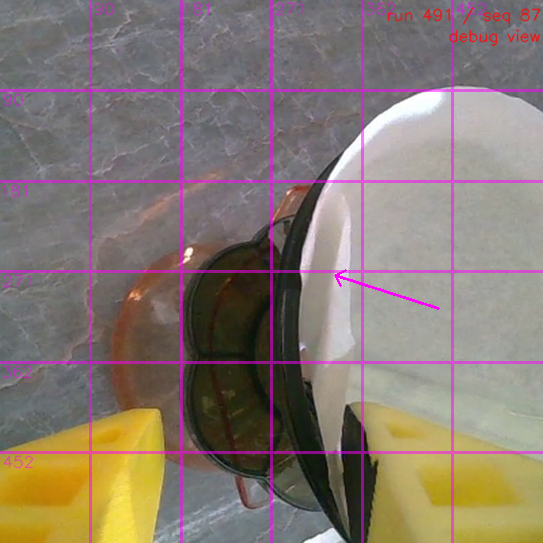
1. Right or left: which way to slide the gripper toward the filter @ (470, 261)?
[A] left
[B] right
B
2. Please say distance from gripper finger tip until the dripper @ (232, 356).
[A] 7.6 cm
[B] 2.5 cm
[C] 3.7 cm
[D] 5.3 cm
A
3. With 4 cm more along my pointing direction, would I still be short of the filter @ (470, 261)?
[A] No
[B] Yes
B
